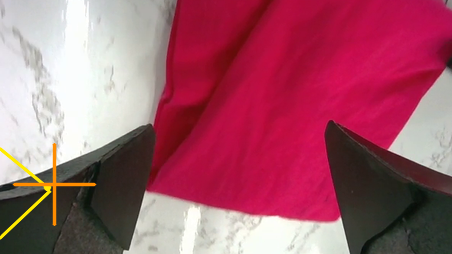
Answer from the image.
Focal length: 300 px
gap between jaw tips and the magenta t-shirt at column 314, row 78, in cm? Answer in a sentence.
I estimate 10.1cm.
